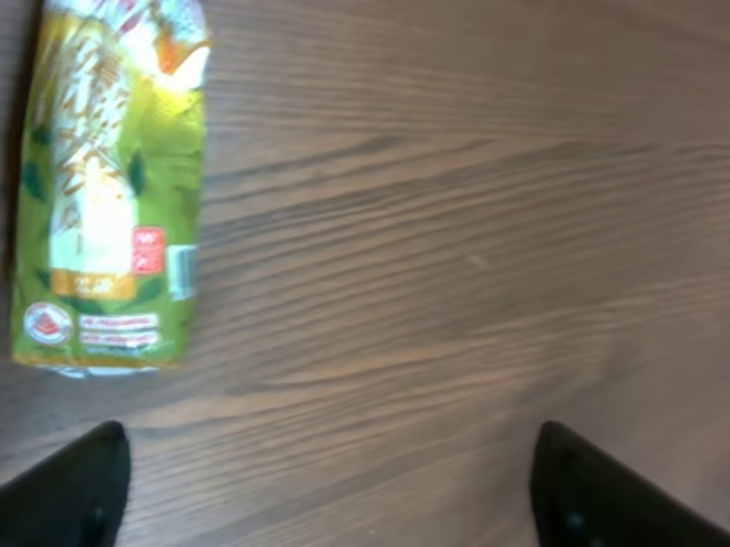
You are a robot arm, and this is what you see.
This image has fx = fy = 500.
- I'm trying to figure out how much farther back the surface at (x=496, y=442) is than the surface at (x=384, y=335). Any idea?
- 7.8 cm.
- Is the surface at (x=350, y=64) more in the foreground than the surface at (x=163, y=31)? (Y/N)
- N.
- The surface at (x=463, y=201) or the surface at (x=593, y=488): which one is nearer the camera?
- The surface at (x=593, y=488).
